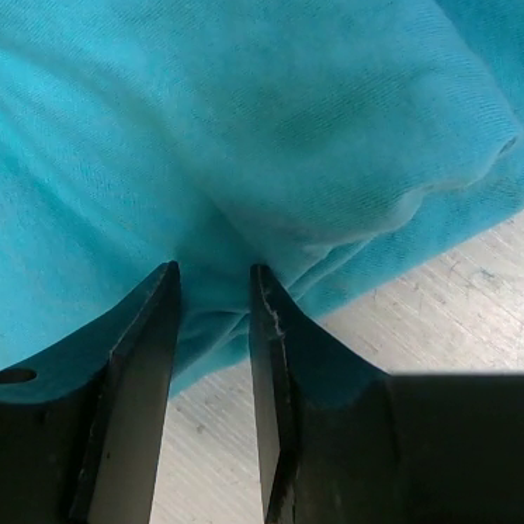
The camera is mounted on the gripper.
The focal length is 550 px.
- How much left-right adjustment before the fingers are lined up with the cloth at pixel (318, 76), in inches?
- 0.9 inches to the right
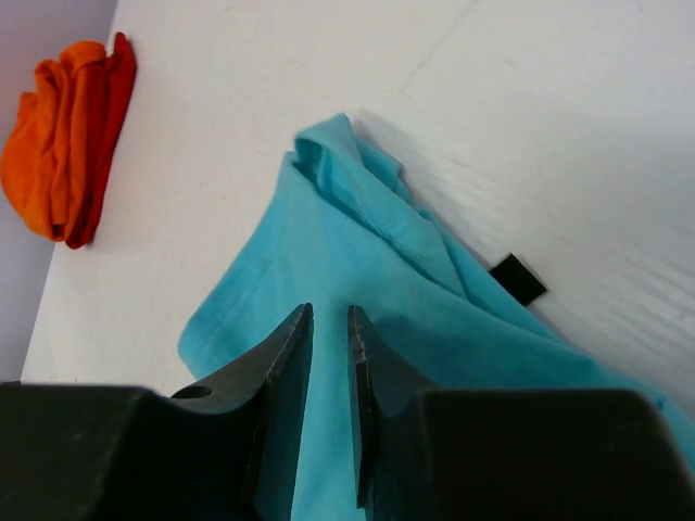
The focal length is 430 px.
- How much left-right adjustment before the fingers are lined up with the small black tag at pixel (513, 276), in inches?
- 2.3 inches to the right
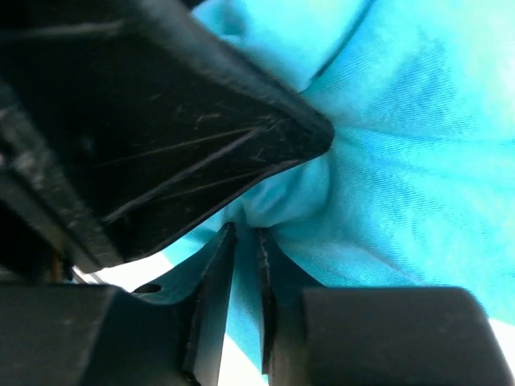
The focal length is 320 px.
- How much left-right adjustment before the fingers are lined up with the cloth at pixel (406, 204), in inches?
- 2.1 inches to the right
